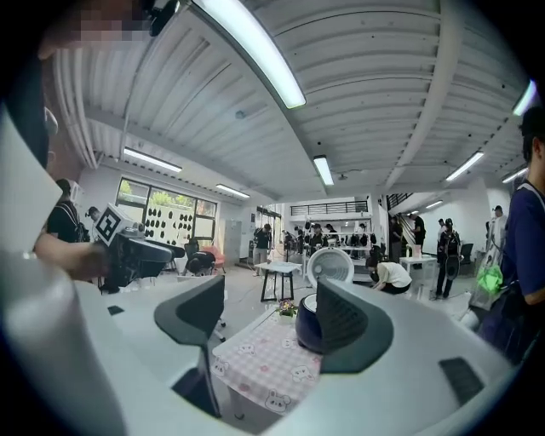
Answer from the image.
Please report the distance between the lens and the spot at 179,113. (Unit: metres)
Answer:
1.32 metres
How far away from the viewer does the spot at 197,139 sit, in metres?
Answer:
1.93 metres
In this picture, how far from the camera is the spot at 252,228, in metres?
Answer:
5.55 metres
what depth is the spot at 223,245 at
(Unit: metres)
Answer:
4.60 metres
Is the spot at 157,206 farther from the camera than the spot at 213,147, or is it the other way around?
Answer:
The spot at 157,206
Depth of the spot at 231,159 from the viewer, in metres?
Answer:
2.63 metres
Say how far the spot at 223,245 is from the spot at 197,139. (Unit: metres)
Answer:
3.70 metres
